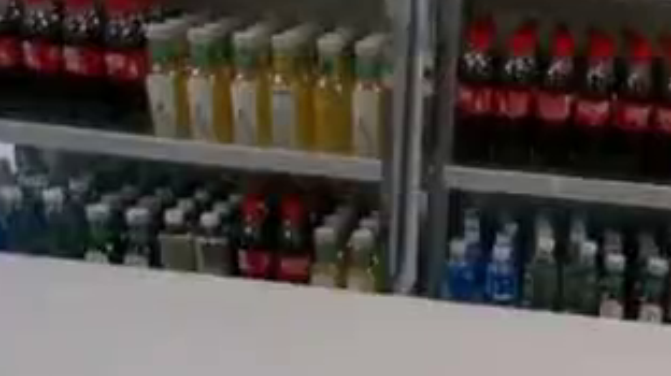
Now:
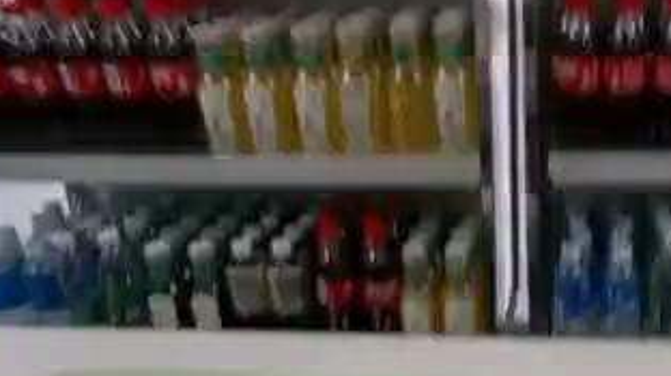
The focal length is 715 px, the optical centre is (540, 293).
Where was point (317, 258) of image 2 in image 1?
[240, 232]
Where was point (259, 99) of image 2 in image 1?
[199, 91]
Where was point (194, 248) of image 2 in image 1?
[131, 213]
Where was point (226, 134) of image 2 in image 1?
[168, 117]
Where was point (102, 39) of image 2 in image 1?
[64, 24]
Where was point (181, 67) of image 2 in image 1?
[133, 56]
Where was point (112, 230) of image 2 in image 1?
[57, 190]
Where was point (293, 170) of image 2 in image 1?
[225, 154]
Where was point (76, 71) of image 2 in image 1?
[38, 49]
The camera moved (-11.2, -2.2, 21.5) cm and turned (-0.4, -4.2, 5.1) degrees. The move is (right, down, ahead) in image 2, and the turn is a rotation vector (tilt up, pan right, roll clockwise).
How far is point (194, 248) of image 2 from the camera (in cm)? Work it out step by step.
Same point in image 1: (131, 213)
Lens distortion: small
Corrected for the turn = (131, 213) rotated by (0.4, 4.2, -5.1) degrees = (192, 244)
Parallax in y = 244 - 248 = -4 px, too small to triangulate
Depth ≈ 118.2 cm
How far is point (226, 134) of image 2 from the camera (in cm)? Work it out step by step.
Same point in image 1: (168, 117)
Lens distortion: small
Corrected for the turn = (168, 117) rotated by (0.4, 4.2, -5.1) degrees = (218, 148)
Parallax in y = 148 - 134 = 14 px
Pixels from centre = 148 - 293 = -145 px
Depth = (focal length × move down - pixels from centre × move ahead) / parallax = (715 × (-2.2) - (-145) × 21.5) / 14 = (-1573 - (-3117.5)) / 14 = 1544.5 / 14 = 110.3 cm
